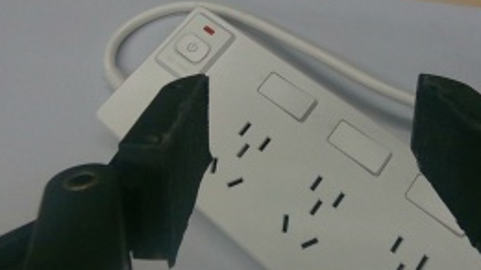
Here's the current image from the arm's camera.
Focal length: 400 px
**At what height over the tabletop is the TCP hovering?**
11.4 centimetres

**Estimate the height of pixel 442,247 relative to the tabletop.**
2.5 centimetres

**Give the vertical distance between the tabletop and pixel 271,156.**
2.5 centimetres

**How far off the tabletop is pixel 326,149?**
2.5 centimetres

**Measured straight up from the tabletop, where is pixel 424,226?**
2.5 centimetres

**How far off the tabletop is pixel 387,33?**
0.0 centimetres

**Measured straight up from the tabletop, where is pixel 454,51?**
0.0 centimetres

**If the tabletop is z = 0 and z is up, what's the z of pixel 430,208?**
2.6 centimetres

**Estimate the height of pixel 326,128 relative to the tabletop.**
2.6 centimetres

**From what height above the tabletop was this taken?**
22.0 centimetres

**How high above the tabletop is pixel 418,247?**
2.5 centimetres

